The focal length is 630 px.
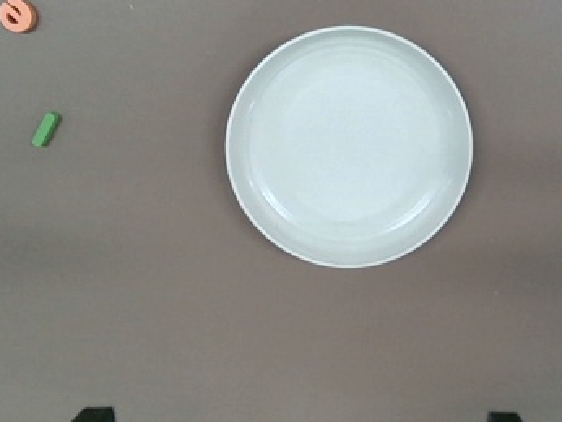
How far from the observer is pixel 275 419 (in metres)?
0.607

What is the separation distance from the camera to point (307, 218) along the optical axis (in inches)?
21.15

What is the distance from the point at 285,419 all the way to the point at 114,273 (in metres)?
0.210

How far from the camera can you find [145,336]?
593 millimetres

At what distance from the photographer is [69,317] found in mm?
594

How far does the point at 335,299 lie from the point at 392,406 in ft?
0.404

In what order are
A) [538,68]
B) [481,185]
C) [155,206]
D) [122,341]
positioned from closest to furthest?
[538,68]
[481,185]
[155,206]
[122,341]

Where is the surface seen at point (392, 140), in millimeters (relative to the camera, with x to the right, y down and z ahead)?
(92, -58, 512)

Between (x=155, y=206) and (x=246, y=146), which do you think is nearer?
(x=246, y=146)

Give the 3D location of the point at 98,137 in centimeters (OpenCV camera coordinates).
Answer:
(-15.1, -6.2, 54.0)

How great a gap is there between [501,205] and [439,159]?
71 millimetres

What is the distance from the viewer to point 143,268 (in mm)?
573

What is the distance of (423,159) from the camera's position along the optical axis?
1.685 ft

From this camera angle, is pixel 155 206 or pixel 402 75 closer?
pixel 402 75

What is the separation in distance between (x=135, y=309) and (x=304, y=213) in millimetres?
180

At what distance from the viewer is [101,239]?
1.864 feet

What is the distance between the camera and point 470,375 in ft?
1.879

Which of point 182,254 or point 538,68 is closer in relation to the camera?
point 538,68

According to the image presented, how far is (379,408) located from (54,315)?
12.26 inches

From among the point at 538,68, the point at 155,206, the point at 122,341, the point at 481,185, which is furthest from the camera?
the point at 122,341

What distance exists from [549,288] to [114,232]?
38.7 cm

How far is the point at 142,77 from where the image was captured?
521 mm

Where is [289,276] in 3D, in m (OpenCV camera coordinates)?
(0.009, 0.058, 0.562)
